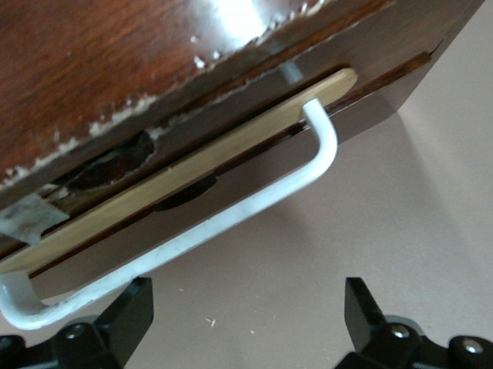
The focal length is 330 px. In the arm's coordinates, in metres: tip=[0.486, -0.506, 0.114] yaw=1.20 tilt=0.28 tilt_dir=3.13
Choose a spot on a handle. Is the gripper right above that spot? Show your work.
Handle: pixel (22, 308)
Spot straight below the gripper: (273, 266)
Error right in the image ≈ -0.089 m
Error up in the image ≈ 0.003 m
Image right, in the arm's axes = (cos(yaw), sin(yaw)) = (cos(1.20), sin(1.20)) = (0.362, 0.932)
Image up, in the arm's axes = (-sin(yaw), cos(yaw)) = (-0.932, 0.362)
Move = error right · image right + error up · image up = -0.089 · (0.362, 0.932) + 0.003 · (-0.932, 0.362) = (-0.035, -0.082) m
New position = tip + move = (0.486, -0.506) + (-0.035, -0.082) = (0.451, -0.588) m
Length of the move = √((-0.035)² + (-0.082)²) = 0.089 m
Lined up (within 0.02 m)? 0.089 ≥ 0.02, so no
